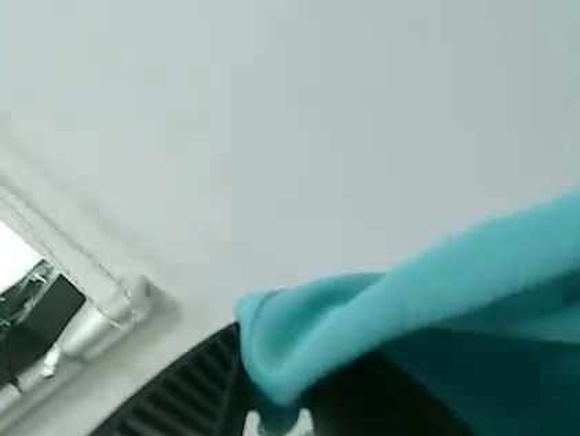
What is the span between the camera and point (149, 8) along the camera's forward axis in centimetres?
52.9

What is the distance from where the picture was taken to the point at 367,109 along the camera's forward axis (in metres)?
0.55

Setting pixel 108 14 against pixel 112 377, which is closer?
pixel 108 14

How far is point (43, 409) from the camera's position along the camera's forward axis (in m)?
0.70

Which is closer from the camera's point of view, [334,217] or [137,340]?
[334,217]

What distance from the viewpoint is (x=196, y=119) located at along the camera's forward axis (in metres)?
0.56

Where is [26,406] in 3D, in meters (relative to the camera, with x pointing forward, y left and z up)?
(0.667, 0.275, -0.197)

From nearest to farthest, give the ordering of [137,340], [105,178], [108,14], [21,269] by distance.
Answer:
1. [108,14]
2. [105,178]
3. [137,340]
4. [21,269]

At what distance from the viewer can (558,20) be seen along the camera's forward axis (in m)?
0.51

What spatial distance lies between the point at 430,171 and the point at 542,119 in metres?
0.11

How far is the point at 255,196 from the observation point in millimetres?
586

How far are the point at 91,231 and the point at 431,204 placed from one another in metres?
0.33

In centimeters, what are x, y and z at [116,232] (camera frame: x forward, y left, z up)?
(60.7, 16.7, -1.4)

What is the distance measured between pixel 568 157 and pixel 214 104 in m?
0.32

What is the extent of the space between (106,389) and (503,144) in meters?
0.48

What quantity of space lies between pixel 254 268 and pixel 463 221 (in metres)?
0.21

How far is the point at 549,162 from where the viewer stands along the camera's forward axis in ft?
1.83

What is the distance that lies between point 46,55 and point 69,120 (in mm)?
58

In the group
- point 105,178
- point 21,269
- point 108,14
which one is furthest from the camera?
point 21,269

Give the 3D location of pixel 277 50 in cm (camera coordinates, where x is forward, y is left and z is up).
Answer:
(53.3, 1.0, 14.3)

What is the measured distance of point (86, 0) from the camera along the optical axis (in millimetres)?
532

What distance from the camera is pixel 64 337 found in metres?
0.63

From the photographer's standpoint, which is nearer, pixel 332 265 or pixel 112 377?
pixel 332 265
